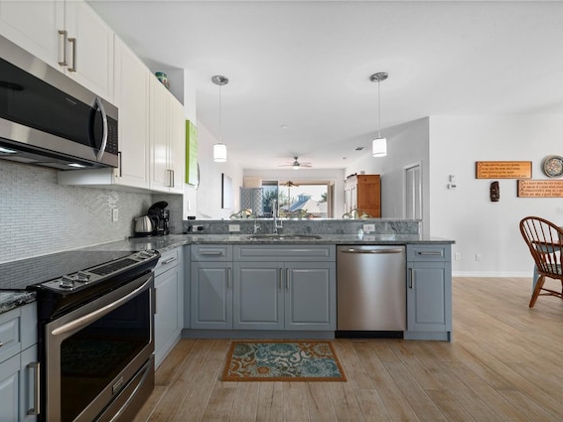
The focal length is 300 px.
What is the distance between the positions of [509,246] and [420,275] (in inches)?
140

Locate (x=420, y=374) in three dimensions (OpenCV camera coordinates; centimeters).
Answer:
(94, 111, 203)

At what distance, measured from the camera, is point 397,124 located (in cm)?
540

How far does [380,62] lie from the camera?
10.1 ft

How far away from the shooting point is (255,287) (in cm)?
252

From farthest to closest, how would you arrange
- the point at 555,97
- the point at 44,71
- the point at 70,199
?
1. the point at 555,97
2. the point at 70,199
3. the point at 44,71

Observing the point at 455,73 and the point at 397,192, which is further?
the point at 397,192

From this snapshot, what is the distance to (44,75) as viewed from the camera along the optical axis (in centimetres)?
125

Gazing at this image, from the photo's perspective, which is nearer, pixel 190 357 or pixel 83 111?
pixel 83 111

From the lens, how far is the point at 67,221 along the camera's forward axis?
187 cm

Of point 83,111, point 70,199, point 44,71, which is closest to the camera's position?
point 44,71

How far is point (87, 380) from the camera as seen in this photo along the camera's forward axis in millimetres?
1186

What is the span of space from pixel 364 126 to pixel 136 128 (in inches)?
171

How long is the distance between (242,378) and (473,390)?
144cm

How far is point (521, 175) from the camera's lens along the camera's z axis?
498 centimetres

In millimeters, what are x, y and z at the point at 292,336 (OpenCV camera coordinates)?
(92, 1089, 2584)

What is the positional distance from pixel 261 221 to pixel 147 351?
1.69 meters

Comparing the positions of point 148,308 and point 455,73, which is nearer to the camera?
point 148,308

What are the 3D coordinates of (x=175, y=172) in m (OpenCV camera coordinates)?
(-1.00, -0.36, 2.75)

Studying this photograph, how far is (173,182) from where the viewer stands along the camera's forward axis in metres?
2.66

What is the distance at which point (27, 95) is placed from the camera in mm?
1162

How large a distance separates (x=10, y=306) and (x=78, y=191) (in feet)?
4.38

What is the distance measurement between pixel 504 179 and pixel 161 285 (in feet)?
18.0
